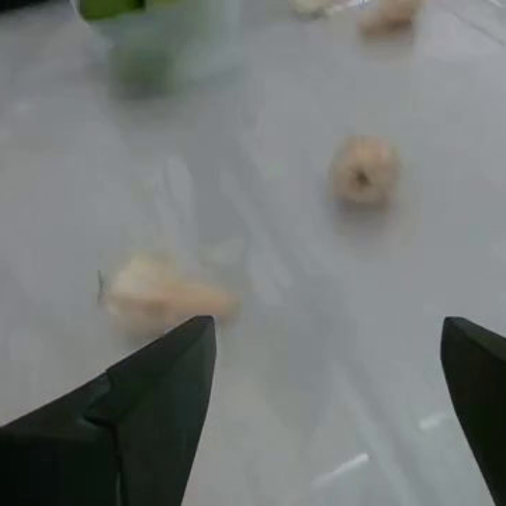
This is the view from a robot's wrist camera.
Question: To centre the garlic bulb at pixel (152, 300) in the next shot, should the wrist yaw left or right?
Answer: left

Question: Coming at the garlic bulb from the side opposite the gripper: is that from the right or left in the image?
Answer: left

